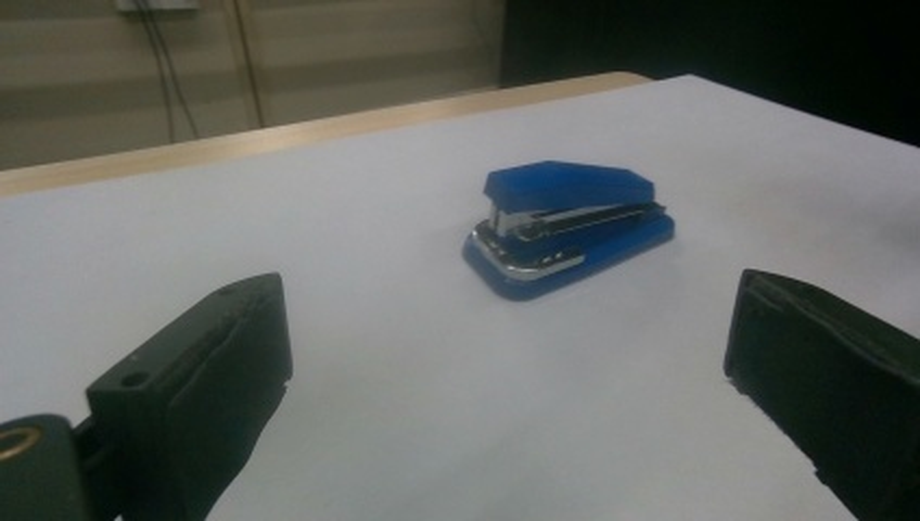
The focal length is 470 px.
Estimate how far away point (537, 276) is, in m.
0.246
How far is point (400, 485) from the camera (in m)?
0.168
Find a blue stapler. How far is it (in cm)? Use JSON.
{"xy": [576, 218], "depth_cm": 26.4}
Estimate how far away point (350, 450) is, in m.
0.177
